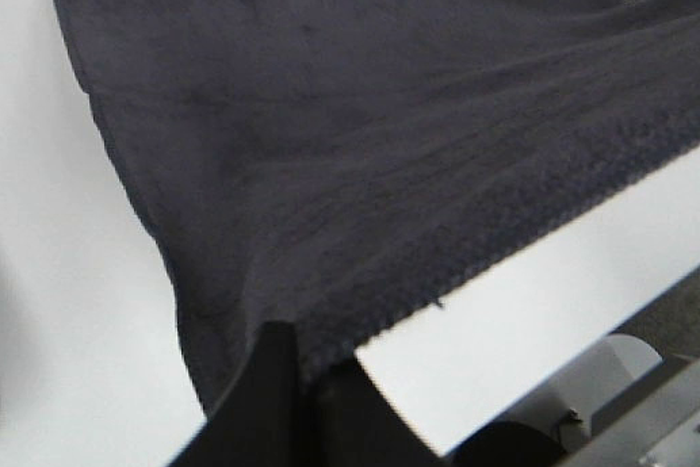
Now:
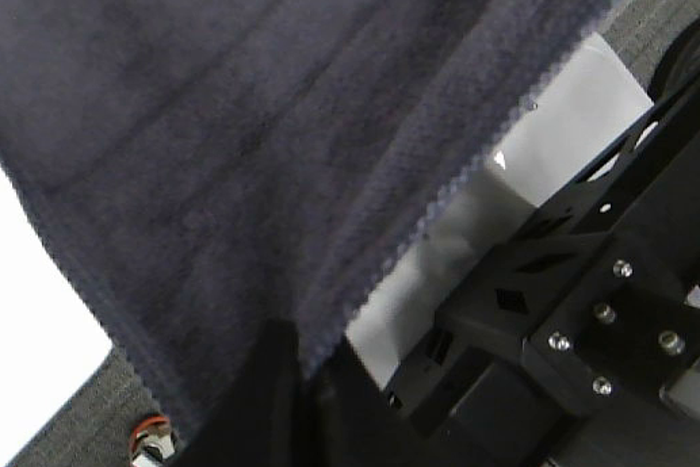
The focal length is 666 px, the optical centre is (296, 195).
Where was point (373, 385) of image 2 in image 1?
on the gripper
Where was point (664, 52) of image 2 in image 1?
out of view
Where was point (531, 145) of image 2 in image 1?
out of view
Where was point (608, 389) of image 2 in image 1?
out of view
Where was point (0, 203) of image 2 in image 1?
hidden
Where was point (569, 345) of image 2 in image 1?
out of view
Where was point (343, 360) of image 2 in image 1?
on the gripper
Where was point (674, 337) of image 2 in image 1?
out of view
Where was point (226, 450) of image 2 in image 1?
on the gripper
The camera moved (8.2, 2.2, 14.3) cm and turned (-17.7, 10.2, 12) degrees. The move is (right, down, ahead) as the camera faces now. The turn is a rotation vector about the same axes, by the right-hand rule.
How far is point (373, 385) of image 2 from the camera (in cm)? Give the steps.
Match in image 1: it moves with the camera, so can't triangulate
Depth by eye ≈ 9.3 cm
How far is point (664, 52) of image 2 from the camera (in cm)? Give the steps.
Match in image 1: out of view, so can't triangulate
Depth by eye ≈ 120.7 cm
